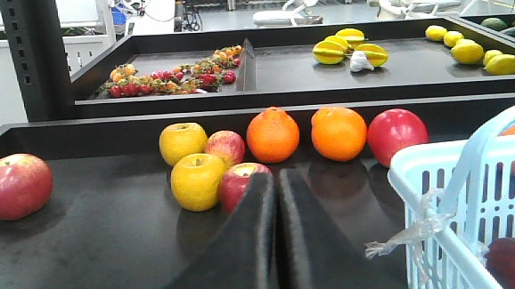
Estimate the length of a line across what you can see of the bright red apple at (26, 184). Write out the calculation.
Real span ≈ 8.5 cm
Opposite edges: (26, 154), (26, 215)
Span in pixels = 215 - 154 = 61 px
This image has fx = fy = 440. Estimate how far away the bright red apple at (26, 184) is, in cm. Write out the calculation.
Depth = focal length × real span / span in pixels = 440 × 8.5 / 61 = 61.3 cm
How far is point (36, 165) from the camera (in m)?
0.627
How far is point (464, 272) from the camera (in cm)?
30.1
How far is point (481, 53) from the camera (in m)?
1.222
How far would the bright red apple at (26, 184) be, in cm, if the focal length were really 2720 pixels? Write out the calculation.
Depth = focal length × real span / span in pixels = 2720 × 8.5 / 61 = 379.0 cm
